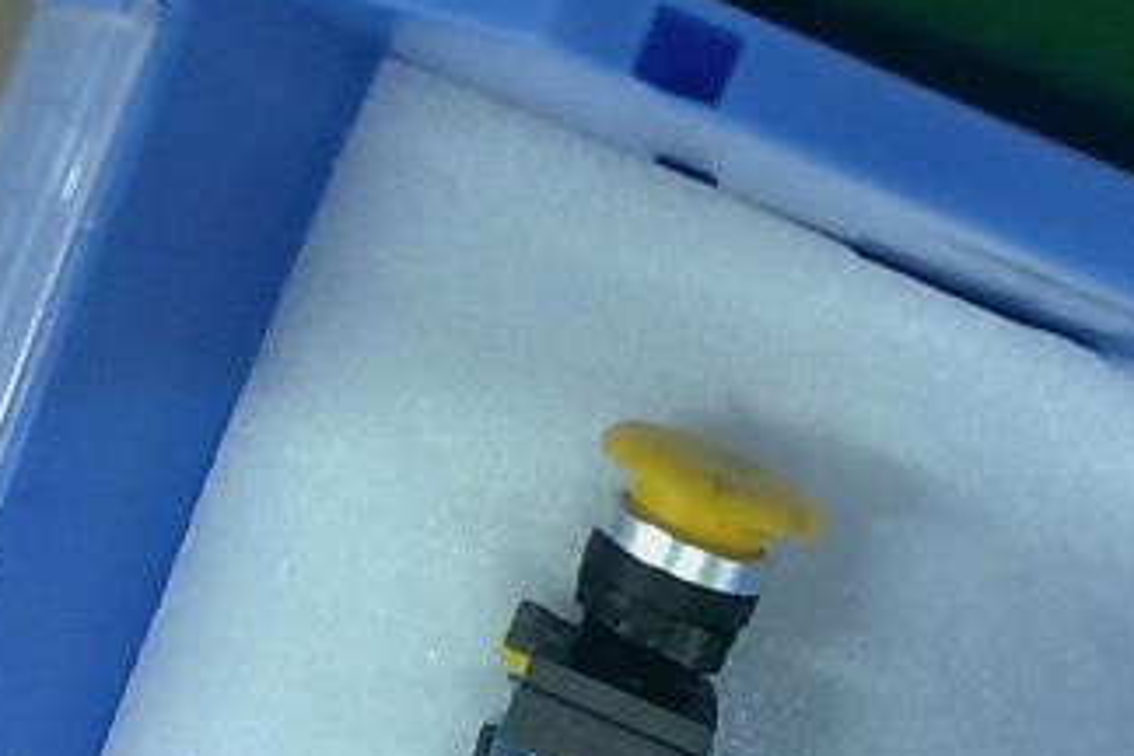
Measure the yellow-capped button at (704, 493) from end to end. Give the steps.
True size ≈ 3.5 cm
Opposite edges: (603, 443), (791, 537)
Apparent size = √((791 − 603)² + (537 − 443)²) = 210 px
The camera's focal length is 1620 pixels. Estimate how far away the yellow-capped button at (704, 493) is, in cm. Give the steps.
Distance = focal length × true size ÷ apparent size = 1620 × 3.5 ÷ 210 = 27.0 cm
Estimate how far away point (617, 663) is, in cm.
26.0
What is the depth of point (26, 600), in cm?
24.5
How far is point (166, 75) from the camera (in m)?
0.219
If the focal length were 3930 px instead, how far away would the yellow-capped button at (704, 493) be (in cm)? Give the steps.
Distance = focal length × true size ÷ apparent size = 3930 × 3.5 ÷ 210 = 65.5 cm
